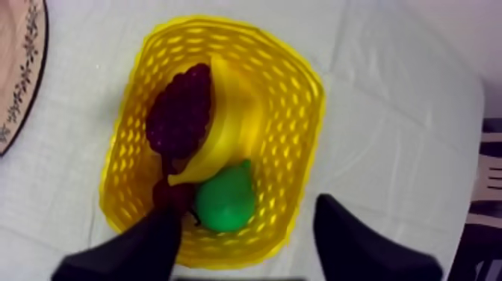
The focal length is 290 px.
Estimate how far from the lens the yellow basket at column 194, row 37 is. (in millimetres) Somewhere near 265 millimetres.
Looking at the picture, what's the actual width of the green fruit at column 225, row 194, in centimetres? My estimate is 6.1 centimetres.
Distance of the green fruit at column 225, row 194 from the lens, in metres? It's about 0.288 metres away.
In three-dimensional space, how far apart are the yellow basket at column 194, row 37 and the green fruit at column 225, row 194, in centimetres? Around 15.9 centimetres, point to point.
